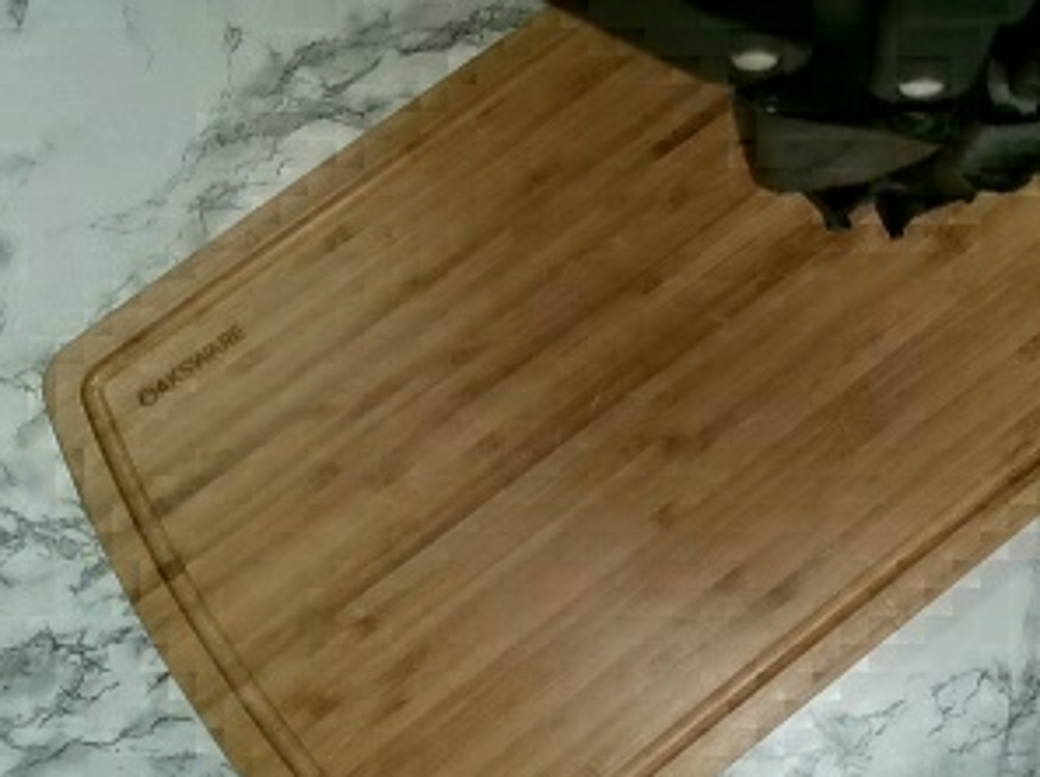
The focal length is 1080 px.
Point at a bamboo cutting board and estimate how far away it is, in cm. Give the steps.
Pixel: (618, 456)
Opposite edges: (415, 102), (833, 677)
Size in the image = √((833 − 415)² + (677 − 102)²) = 711 px
Physical size ≈ 29.2 cm
Depth = focal length × physical size ÷ size in the image = 1080 × 29.2 ÷ 711 = 44.4 cm
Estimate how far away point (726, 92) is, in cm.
45.7
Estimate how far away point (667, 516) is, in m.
0.419
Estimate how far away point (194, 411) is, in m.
0.437
